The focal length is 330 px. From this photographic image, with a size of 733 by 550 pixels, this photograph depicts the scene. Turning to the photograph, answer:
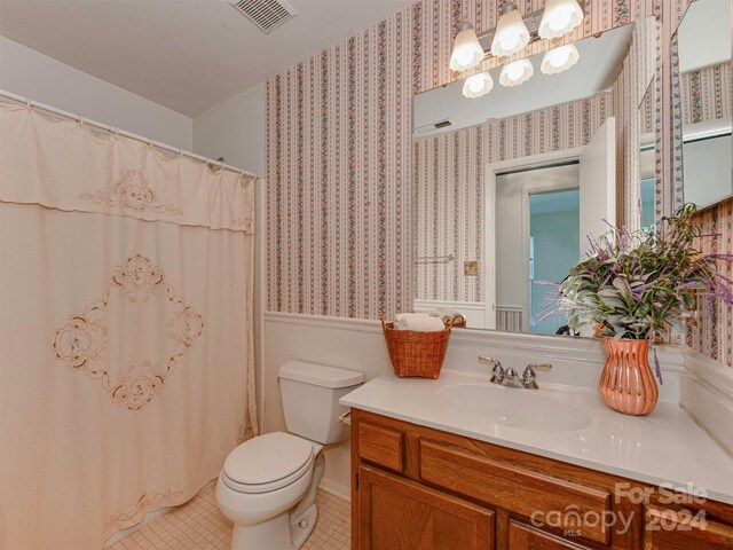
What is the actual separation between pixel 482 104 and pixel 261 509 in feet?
6.02

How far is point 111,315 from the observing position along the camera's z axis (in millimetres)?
1484

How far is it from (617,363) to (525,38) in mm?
1185

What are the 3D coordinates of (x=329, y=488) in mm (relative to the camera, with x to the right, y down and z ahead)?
(-207, 1186, 1827)

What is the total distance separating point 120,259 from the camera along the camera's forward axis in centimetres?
152

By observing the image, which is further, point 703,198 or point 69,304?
point 69,304

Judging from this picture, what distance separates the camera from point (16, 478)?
1.23 meters

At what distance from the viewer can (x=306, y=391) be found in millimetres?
1639

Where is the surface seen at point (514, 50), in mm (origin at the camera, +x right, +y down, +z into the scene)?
(563, -851, 1250)

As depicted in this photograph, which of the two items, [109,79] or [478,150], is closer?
[478,150]

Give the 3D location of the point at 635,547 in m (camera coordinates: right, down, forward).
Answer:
(0.59, 0.59, 0.72)

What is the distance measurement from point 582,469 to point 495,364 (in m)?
0.53

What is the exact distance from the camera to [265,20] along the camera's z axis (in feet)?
5.16

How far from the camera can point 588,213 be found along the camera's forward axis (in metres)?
1.20

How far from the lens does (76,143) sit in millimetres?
1363

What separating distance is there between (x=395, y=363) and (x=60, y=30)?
2.29 meters

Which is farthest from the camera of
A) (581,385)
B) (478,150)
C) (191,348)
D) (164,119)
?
(164,119)

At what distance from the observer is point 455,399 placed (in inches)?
47.7

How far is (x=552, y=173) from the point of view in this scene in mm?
1271

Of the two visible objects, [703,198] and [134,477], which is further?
[134,477]

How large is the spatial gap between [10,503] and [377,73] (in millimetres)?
2332

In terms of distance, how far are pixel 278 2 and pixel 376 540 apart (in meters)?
2.17

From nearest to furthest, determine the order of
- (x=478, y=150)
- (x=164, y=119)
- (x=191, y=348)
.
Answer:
1. (x=478, y=150)
2. (x=191, y=348)
3. (x=164, y=119)
